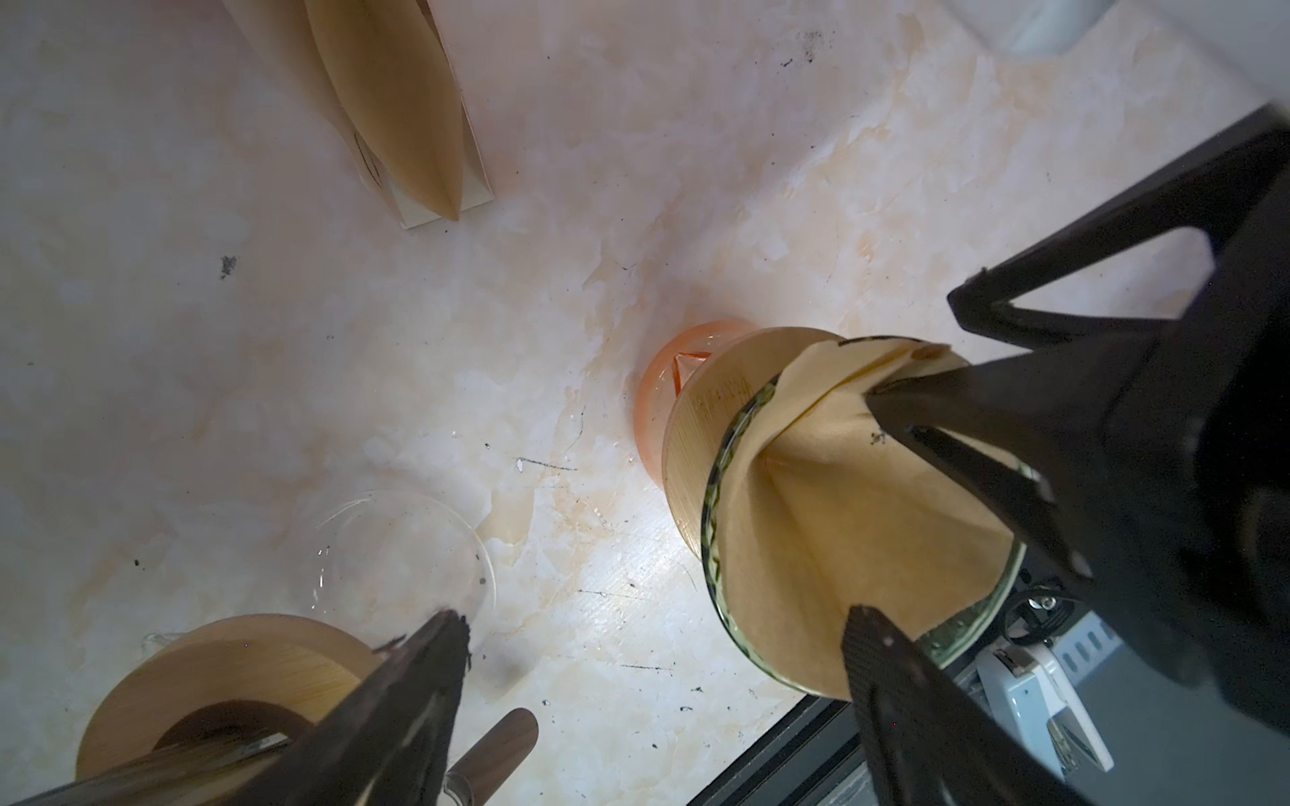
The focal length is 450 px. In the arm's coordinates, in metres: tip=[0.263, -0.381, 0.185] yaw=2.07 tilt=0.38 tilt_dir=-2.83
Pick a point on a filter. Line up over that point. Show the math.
Filter: pixel (838, 502)
Where the gripper would land: (624, 446)
Offset right in the image ≈ 0.077 m
Offset up in the image ≈ 0.004 m
Image right, in the arm's axes = (cos(yaw), sin(yaw)) = (cos(2.07), sin(2.07)) = (-0.479, 0.878)
Image up, in the arm's axes = (-sin(yaw), cos(yaw)) = (-0.878, -0.479)
Move = offset right · image right + offset up · image up = 0.077 · (-0.479, 0.878) + 0.004 · (-0.878, -0.479) = (-0.040, 0.066) m
Goal = tip + move = (0.263, -0.381) + (-0.040, 0.066) = (0.223, -0.315) m
Distance to move = √((-0.040)² + 0.066²) = 0.077 m
Lined up already (within 0.02 m)? 0.077 ≥ 0.02, so no
